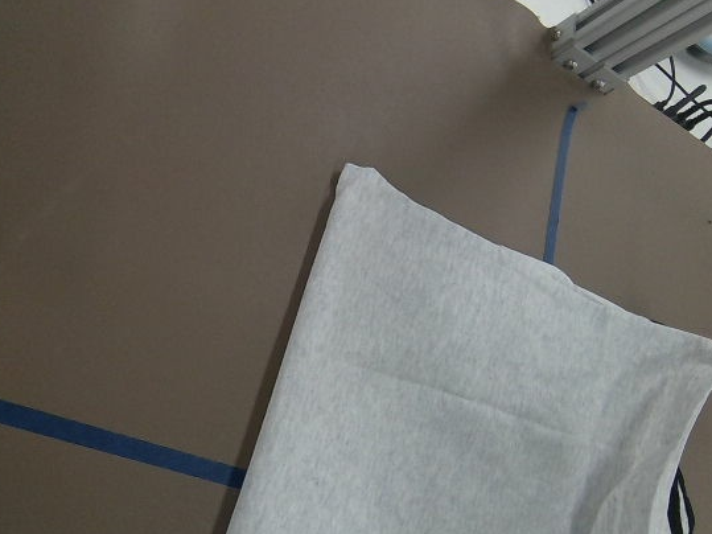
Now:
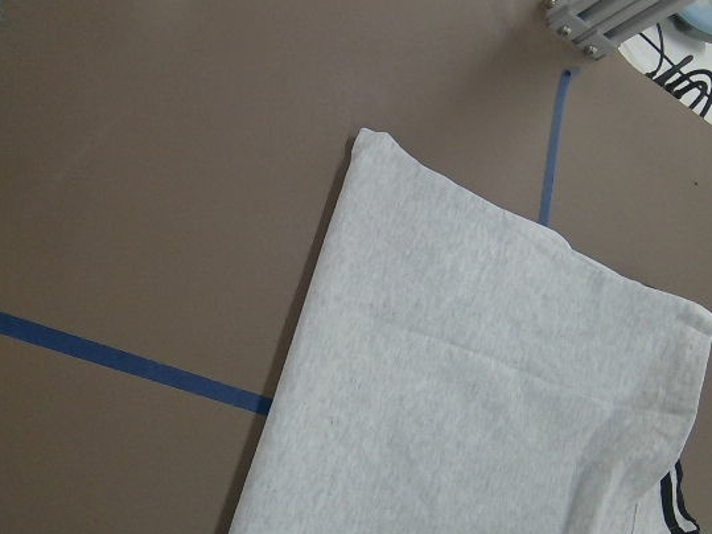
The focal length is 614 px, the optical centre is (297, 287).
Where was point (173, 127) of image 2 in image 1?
[145, 174]
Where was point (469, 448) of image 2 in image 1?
[464, 504]
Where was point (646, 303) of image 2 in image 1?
[653, 339]
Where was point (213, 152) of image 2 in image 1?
[188, 199]
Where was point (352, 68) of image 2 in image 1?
[337, 104]
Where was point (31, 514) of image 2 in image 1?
out of view
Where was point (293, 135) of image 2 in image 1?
[275, 177]
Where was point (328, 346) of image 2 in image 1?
[311, 401]
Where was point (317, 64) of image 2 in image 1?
[300, 101]
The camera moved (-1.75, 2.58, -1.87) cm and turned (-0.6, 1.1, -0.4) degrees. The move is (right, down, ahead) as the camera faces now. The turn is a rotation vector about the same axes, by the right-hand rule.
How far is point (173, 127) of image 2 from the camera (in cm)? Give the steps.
Match in image 1: (145, 174)
Lens distortion: small
With the camera's turn undone = (145, 174) rotated by (0.6, -1.1, 0.4) degrees = (133, 166)
Parallax in x = 133 - 173 = -40 px
Pixels from centre = 133 - 297 = -164 px
Depth = (focal length × move right - pixels from centre × move ahead) / parallax = (614 × (-1.75) - (-164) × (-1.87)) / (-40) = (-1074.5 - 306.68) / (-40) = -1381.18 / (-40) = 34.5 cm
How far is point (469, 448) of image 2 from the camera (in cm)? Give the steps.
Match in image 1: (464, 504)
Lens distortion: small
With the camera's turn undone = (464, 504) rotated by (0.6, -1.1, 0.4) degrees = (449, 497)
Parallax in y = 497 - 448 = 49 px
Pixels from centre = 497 - 287 = 210 px
Depth = (focal length × move down - pixels from centre × move ahead) / parallax = (614 × 2.58 - 210 × (-1.87)) / 49 = (1584.12 - (-392.7)) / 49 = 1976.82 / 49 = 40.3 cm
